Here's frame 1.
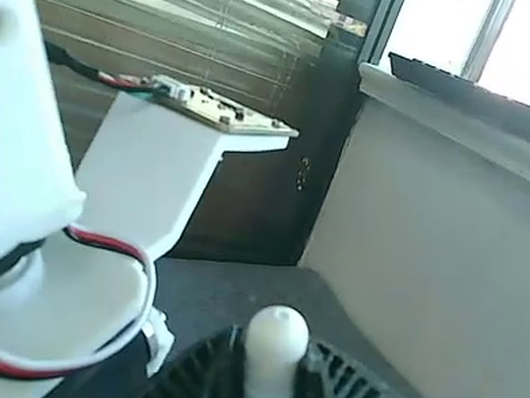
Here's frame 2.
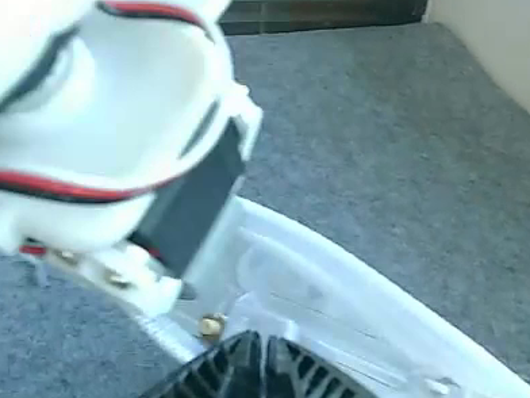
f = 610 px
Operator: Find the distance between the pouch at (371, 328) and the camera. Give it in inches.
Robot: about 6.1 inches
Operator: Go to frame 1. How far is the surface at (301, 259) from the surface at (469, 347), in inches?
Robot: about 12.5 inches
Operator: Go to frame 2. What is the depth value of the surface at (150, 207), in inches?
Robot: about 4.2 inches
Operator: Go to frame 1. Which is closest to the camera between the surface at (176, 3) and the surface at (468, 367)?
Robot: the surface at (468, 367)
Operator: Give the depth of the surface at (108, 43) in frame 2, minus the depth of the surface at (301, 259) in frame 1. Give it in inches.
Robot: -29.2 inches
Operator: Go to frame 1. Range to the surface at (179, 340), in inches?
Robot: about 22.3 inches
